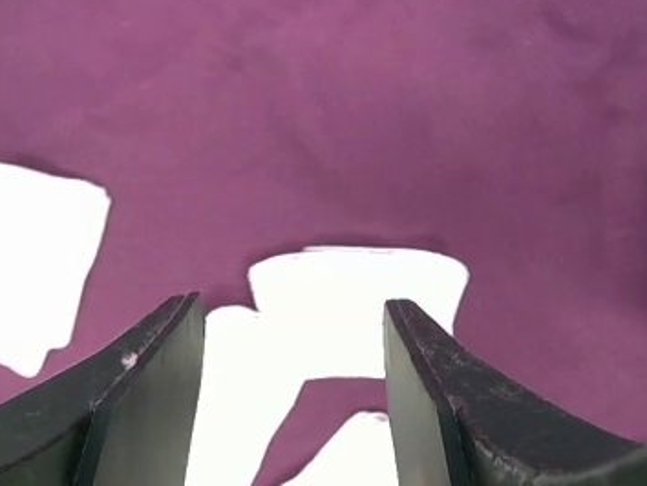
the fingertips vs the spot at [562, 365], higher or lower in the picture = higher
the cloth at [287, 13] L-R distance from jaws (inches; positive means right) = -0.2
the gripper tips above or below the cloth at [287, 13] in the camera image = below
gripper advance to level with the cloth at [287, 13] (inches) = 5.8
